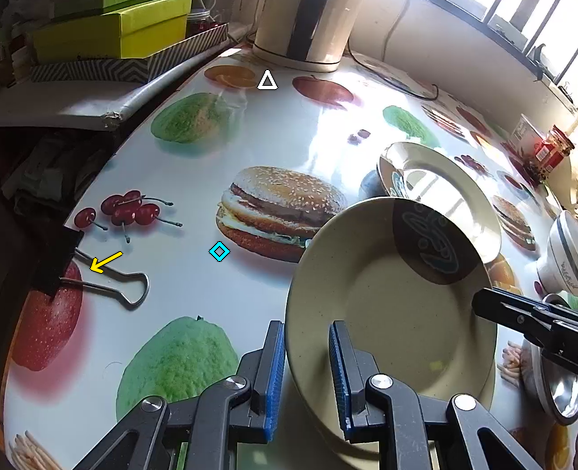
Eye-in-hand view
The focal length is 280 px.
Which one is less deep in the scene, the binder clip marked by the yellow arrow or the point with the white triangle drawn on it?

binder clip marked by the yellow arrow

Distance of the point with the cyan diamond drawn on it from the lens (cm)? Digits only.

16.9

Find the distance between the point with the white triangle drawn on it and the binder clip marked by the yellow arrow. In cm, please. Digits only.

29.3

